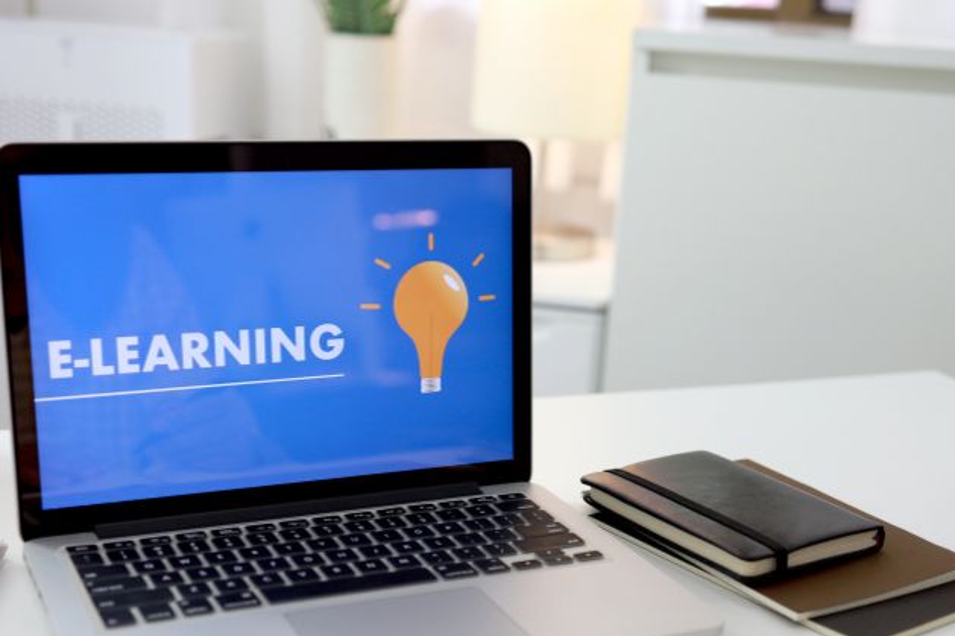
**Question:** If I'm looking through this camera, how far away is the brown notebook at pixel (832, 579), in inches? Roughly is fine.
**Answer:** approx. 42 inches

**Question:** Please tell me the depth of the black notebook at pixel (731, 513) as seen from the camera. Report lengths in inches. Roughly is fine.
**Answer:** approx. 43 inches

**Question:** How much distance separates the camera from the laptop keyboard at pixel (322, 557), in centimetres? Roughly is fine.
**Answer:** approx. 103 centimetres

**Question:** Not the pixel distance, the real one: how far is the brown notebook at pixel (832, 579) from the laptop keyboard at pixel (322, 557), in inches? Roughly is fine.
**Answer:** approx. 10 inches

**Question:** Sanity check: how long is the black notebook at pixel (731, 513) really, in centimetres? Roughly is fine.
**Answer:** approx. 16 centimetres

